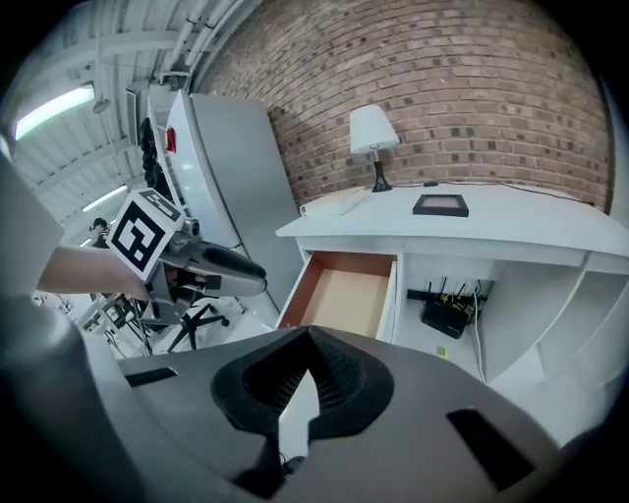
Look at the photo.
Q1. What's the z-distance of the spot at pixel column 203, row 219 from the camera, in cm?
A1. 74.7 cm

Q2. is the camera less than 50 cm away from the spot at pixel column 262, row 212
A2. No

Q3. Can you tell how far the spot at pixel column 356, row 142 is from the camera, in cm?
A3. 51.6 cm

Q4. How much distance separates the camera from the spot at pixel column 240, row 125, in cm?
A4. 61.8 cm

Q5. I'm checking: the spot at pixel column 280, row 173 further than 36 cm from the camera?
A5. Yes

